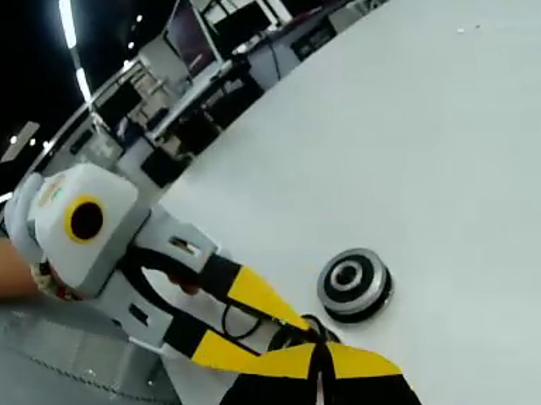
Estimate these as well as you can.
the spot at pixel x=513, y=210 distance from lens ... 13cm
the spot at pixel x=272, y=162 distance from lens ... 38cm
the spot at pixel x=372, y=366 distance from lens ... 8cm
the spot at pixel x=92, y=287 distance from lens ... 15cm
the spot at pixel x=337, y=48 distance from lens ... 64cm
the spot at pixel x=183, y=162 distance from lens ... 375cm
